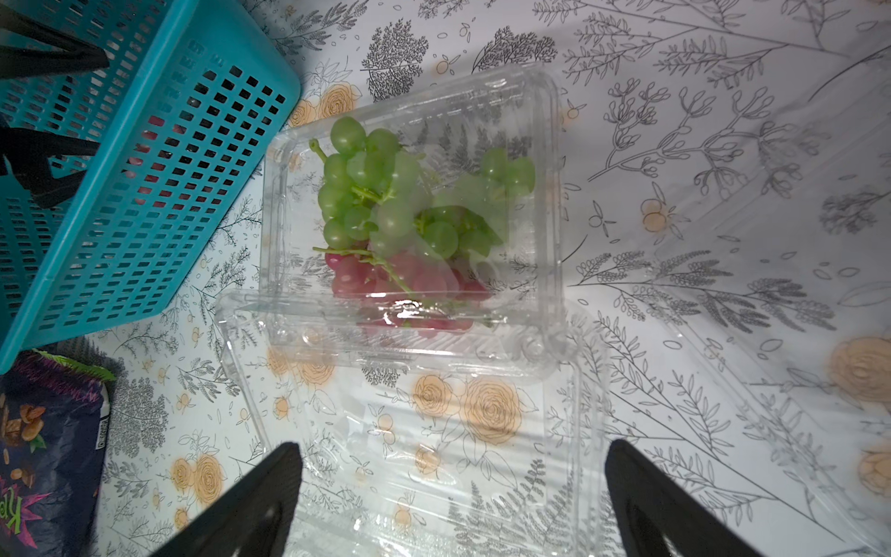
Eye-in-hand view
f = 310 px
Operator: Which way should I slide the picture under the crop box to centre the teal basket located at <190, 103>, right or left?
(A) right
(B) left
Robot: A
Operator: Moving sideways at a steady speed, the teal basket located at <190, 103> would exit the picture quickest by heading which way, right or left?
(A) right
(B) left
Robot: B
